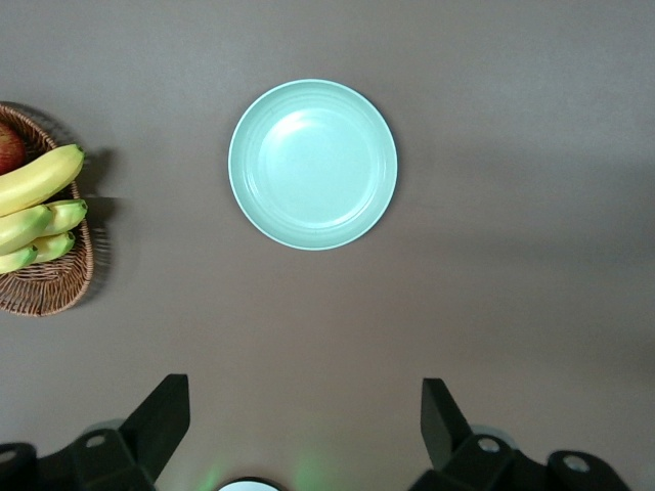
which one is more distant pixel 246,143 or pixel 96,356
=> That's pixel 96,356.
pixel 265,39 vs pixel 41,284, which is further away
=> Pixel 41,284 sits farther back.
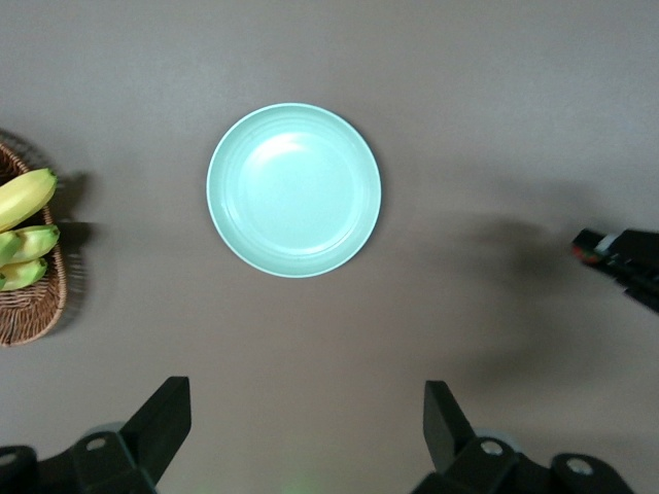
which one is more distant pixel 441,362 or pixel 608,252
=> That's pixel 441,362.
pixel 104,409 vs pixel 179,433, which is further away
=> Pixel 104,409 sits farther back.
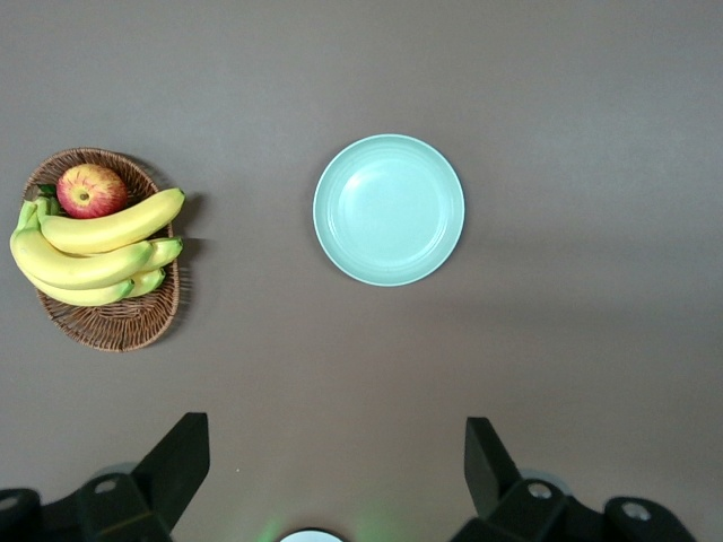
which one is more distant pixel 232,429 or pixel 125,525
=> That's pixel 232,429.
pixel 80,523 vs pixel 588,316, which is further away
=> Pixel 588,316 sits farther back.
